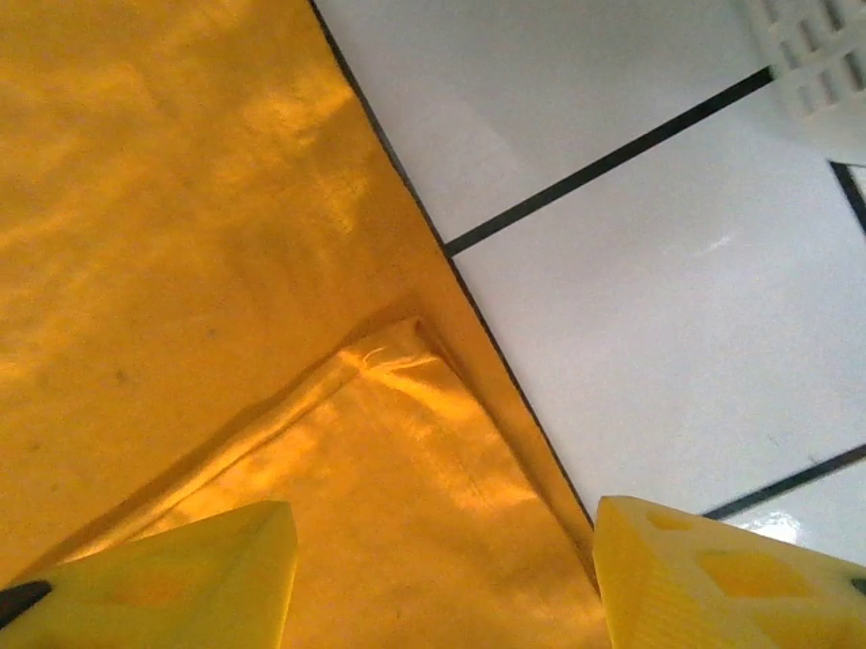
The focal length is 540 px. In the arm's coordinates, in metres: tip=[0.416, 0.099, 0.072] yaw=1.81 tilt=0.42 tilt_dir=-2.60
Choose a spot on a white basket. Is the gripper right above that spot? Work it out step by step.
White basket: pixel (813, 39)
Going straight down, the gripper lands at: (469, 437)
Error right in the picture: about 0.079 m
Error up in the picture: about 0.096 m
Picture right, in the arm's axes = (cos(yaw), sin(yaw)) = (cos(1.81), sin(1.81)) = (-0.237, 0.972)
Picture up, in the arm's axes = (-sin(yaw), cos(yaw)) = (-0.972, -0.237)
Move = error right * picture right + error up * picture up = 0.079 * (-0.237, 0.972) + 0.096 * (-0.972, -0.237) = (-0.112, 0.054) m
Goal = tip + move = (0.416, 0.099) + (-0.112, 0.054) = (0.304, 0.153) m
Length of the move = sqrt((-0.112)^2 + 0.054^2) = 0.124 m
Lined up (within 0.02 m)? 0.124 >= 0.02, so no
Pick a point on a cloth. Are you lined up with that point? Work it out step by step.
Cloth: pixel (430, 544)
Going straight down, the gripper lands at: (469, 437)
Error right in the picture: about -0.012 m
Error up in the picture: about -0.032 m
Picture right, in the arm's axes = (cos(yaw), sin(yaw)) = (cos(1.81), sin(1.81)) = (-0.237, 0.972)
Picture up, in the arm's axes = (-sin(yaw), cos(yaw)) = (-0.972, -0.237)
Move = error right * picture right + error up * picture up = -0.012 * (-0.237, 0.972) + (-0.032) * (-0.972, -0.237) = (0.034, -0.004) m
Goal = tip + move = (0.416, 0.099) + (0.034, -0.004) = (0.450, 0.095) m
Length of the move = sqrt(0.034^2 + (-0.004)^2) = 0.034 m
Lined up (within 0.02 m)? 0.034 >= 0.02, so no
